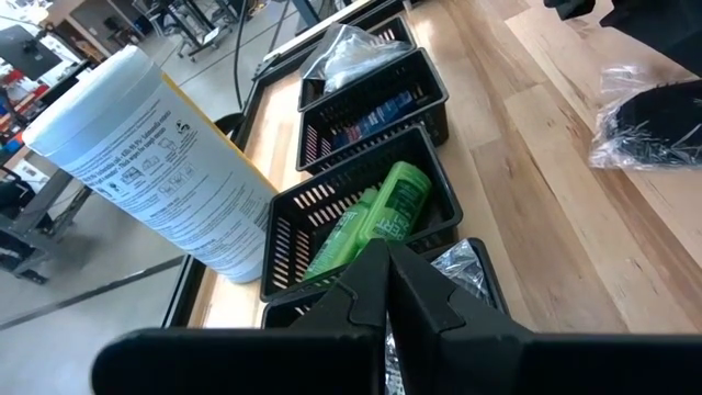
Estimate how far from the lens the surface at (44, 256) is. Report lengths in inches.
113
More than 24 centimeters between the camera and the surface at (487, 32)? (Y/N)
Y.
